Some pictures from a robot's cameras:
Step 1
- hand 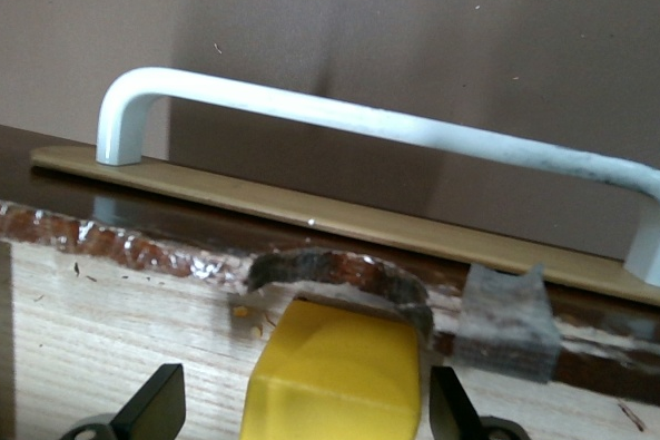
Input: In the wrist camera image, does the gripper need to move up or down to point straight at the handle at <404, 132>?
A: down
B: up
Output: B
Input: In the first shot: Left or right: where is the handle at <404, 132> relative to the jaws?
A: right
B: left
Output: A
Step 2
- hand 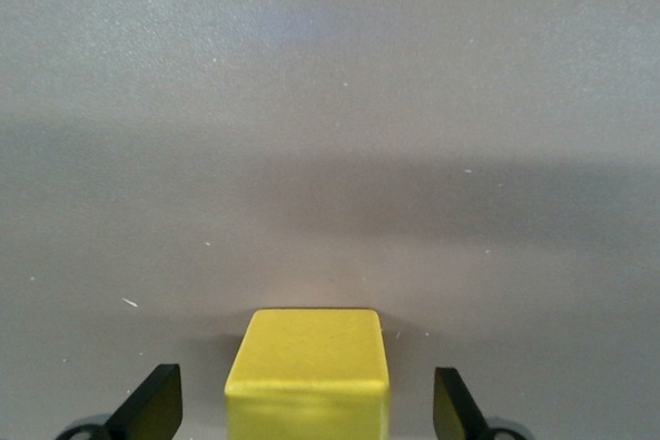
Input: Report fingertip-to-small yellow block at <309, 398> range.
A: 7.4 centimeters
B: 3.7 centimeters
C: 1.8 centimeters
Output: B
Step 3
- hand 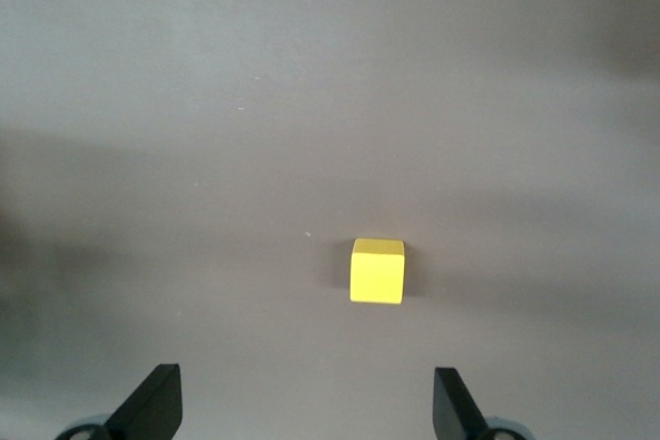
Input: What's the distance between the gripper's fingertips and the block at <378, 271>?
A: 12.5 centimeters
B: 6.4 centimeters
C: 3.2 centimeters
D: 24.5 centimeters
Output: D
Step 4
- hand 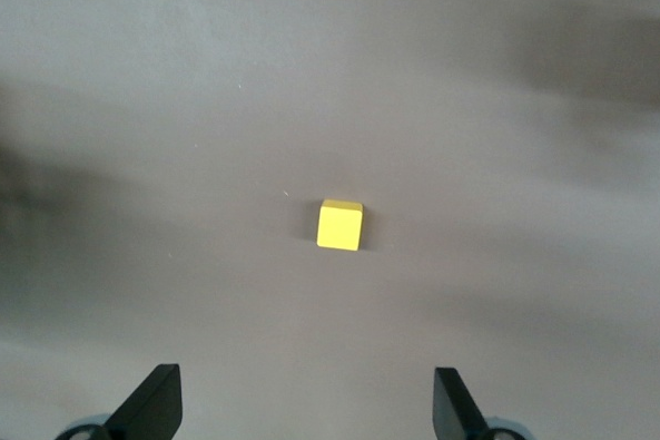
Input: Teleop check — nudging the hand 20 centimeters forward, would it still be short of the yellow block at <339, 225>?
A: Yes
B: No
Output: A
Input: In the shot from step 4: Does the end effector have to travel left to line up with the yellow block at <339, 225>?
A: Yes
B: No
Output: B
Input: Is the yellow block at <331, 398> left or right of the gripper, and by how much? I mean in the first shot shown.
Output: 0.8 centimeters to the right
